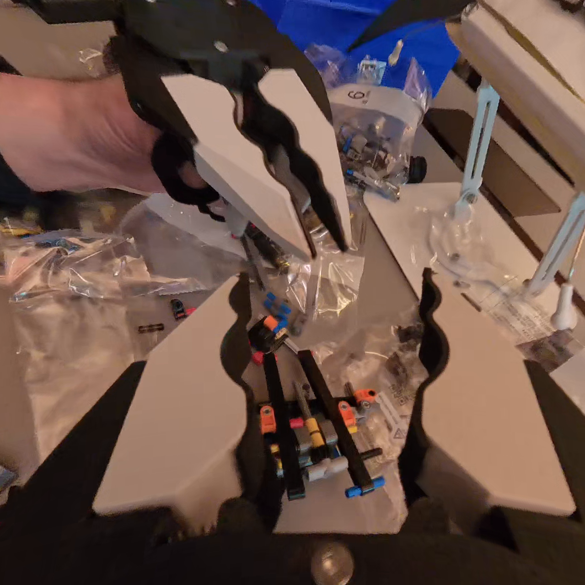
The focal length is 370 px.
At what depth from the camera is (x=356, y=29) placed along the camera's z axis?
19.22 inches

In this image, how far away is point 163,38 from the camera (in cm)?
18.2

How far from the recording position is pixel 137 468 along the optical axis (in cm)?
6.8

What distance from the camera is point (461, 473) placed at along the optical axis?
0.06 meters

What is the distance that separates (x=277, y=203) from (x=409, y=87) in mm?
382

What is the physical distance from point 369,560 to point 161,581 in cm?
2.7

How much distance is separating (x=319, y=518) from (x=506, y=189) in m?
0.46

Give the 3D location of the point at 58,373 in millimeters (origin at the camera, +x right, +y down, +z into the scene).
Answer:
(-133, 48, 231)

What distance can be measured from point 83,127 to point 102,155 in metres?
0.02

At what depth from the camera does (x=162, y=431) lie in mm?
74

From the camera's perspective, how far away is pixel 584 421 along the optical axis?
6.7 centimetres

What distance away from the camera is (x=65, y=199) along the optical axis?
0.33 metres

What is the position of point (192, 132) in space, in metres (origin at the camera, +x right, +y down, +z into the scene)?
(-0.039, -0.065, 0.162)

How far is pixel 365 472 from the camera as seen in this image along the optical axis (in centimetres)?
19.7

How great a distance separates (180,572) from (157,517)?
0.01m

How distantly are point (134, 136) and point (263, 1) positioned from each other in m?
0.53

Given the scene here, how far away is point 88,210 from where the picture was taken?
33.2 cm

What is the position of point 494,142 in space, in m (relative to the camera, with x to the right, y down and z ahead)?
(0.316, -0.230, 0.546)
